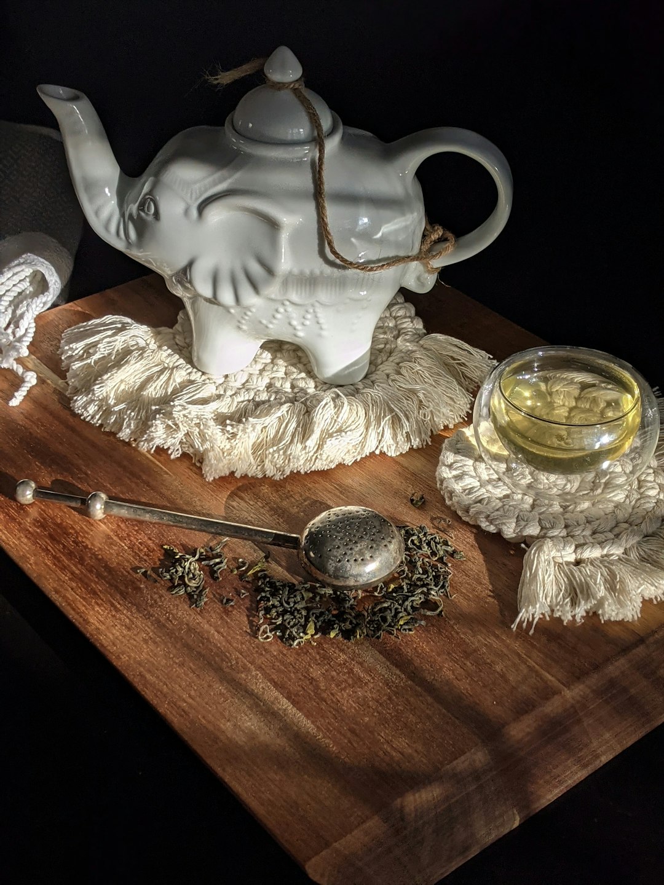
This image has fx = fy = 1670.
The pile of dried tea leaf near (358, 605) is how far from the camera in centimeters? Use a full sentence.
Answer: The z-distance from the camera to the pile of dried tea leaf near (358, 605) is 78.2 centimetres.
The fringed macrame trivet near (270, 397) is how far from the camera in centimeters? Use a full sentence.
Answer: The z-distance from the camera to the fringed macrame trivet near (270, 397) is 87.7 centimetres.
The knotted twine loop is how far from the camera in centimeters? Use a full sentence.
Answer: The z-distance from the camera to the knotted twine loop is 80.5 centimetres.
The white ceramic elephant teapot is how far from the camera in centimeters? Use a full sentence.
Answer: The z-distance from the camera to the white ceramic elephant teapot is 80.7 centimetres.
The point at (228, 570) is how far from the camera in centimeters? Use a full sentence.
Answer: The z-distance from the camera to the point at (228, 570) is 79.8 centimetres.
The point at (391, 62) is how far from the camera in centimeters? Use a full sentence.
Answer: The z-distance from the camera to the point at (391, 62) is 98.6 centimetres.
